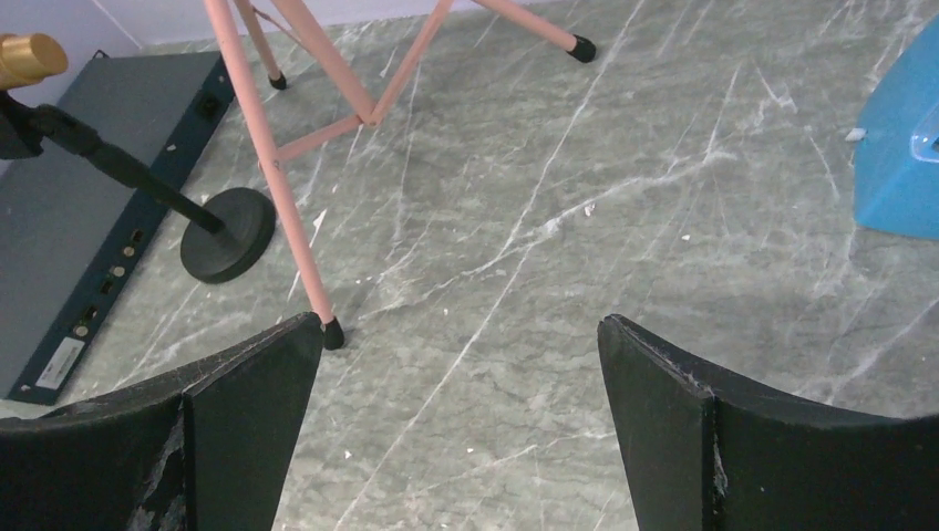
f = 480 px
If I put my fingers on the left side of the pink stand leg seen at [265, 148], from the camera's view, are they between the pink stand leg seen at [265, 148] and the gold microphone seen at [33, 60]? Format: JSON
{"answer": "yes"}
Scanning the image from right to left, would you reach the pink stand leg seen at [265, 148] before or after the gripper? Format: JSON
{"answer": "after"}
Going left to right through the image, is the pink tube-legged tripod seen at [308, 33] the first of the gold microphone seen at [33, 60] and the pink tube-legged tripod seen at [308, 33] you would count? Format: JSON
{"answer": "no"}
